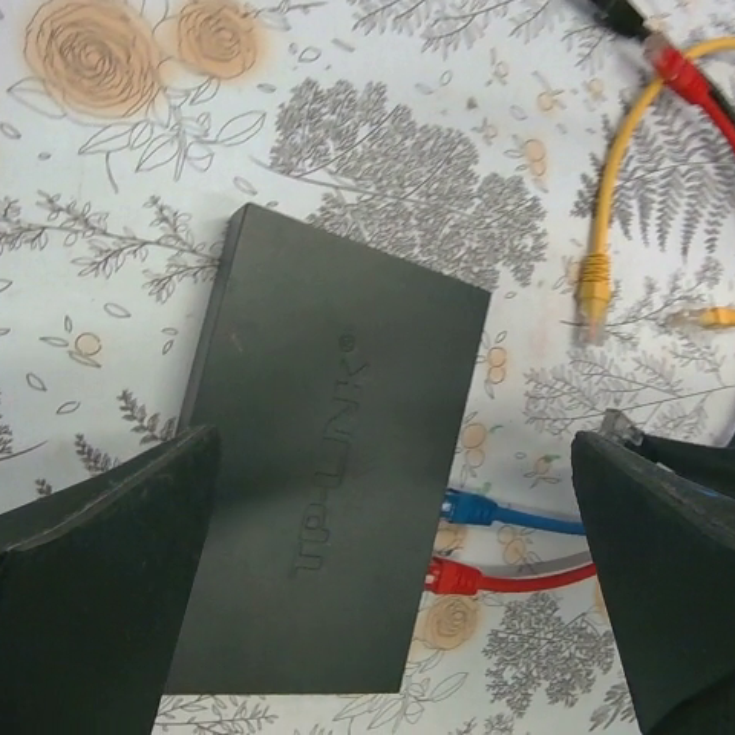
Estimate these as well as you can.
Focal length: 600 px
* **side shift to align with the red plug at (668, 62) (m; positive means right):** 0.132
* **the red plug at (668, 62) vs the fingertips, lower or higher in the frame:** higher
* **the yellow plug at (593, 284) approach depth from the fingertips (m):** 0.133
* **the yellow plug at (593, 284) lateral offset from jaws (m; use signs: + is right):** 0.092
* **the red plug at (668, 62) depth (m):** 0.293
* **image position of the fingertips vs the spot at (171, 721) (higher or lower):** higher
